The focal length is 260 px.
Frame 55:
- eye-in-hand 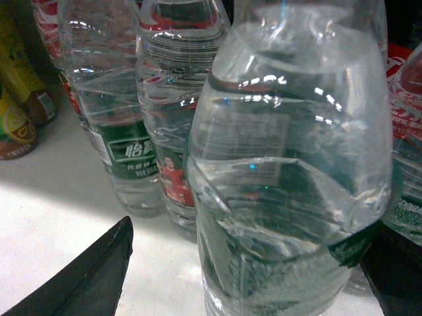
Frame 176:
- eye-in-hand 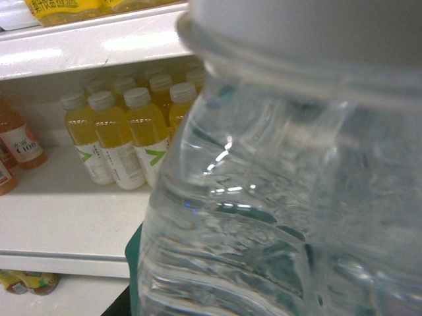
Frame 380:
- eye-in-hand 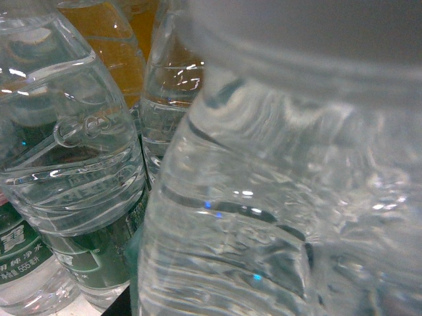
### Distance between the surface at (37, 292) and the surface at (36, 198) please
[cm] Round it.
Roughly 10 cm.

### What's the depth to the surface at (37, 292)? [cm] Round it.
Depth: 18 cm.

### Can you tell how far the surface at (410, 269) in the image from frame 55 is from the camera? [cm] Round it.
About 7 cm.

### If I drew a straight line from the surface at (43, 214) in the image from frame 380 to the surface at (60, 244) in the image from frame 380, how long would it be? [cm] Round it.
That's roughly 2 cm.

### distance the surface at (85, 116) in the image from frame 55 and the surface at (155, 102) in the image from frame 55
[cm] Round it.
About 7 cm.

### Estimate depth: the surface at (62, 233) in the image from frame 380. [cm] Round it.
I'd estimate 12 cm.

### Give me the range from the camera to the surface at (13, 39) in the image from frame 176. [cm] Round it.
The camera is 24 cm from the surface at (13, 39) in the image from frame 176.

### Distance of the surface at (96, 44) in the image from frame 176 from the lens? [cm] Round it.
That's 22 cm.

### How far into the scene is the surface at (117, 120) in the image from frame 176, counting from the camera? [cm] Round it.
The depth is 44 cm.

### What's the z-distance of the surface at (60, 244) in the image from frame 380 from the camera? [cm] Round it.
About 13 cm.

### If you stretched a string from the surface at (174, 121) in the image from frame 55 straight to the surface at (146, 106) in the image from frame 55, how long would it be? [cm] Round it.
Straight line: 2 cm.

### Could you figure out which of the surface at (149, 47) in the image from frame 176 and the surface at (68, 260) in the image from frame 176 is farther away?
The farther one is the surface at (68, 260) in the image from frame 176.

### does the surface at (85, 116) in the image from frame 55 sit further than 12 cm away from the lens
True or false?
true

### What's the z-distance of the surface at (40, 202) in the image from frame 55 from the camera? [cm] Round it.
Around 29 cm.

